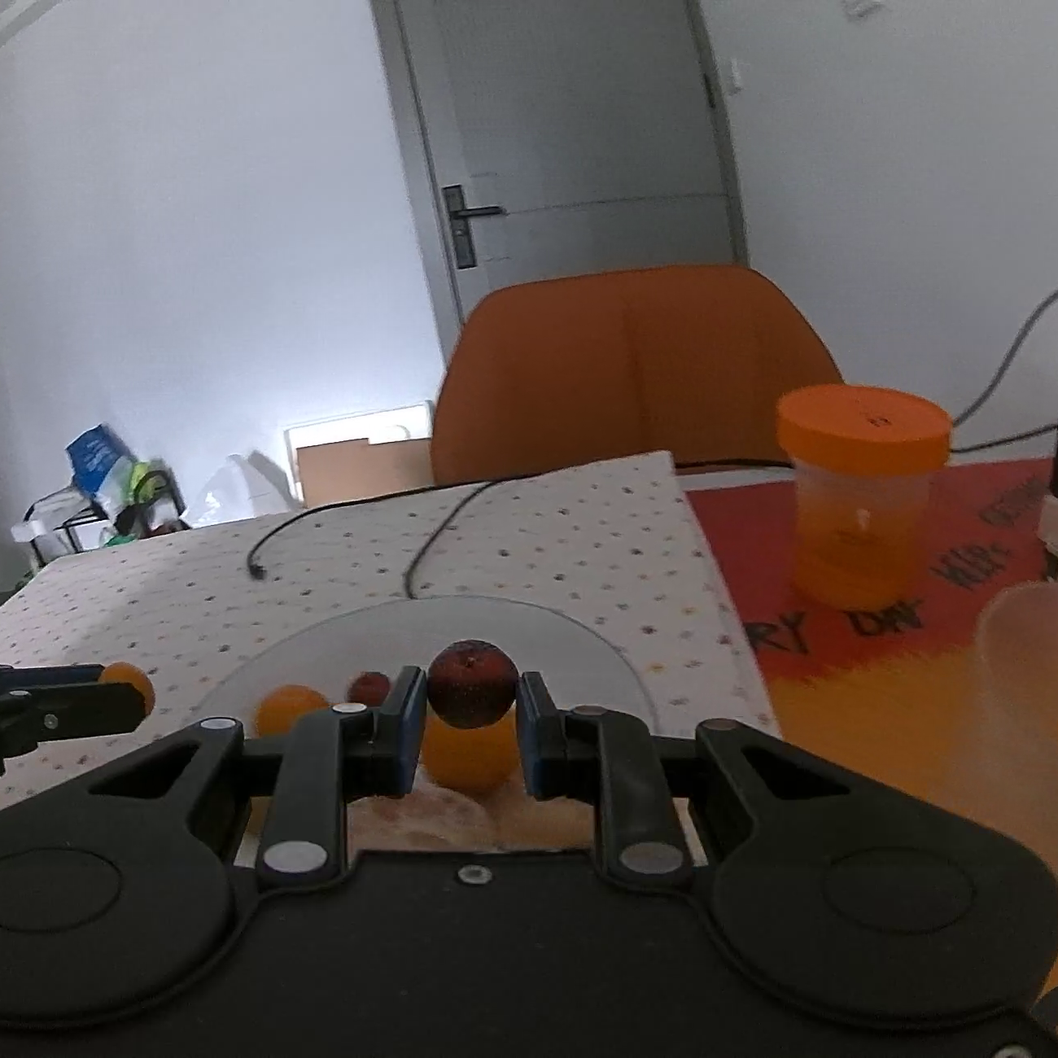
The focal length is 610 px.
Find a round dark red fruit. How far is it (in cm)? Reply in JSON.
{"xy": [469, 677], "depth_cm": 12.6}
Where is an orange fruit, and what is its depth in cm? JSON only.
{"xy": [469, 762], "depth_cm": 22.0}
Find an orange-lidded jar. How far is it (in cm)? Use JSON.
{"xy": [867, 449], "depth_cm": 24.5}
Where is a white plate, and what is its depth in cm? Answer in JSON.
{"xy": [387, 637], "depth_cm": 30.6}
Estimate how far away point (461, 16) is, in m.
1.193
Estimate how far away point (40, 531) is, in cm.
175.1
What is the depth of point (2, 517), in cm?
206.4
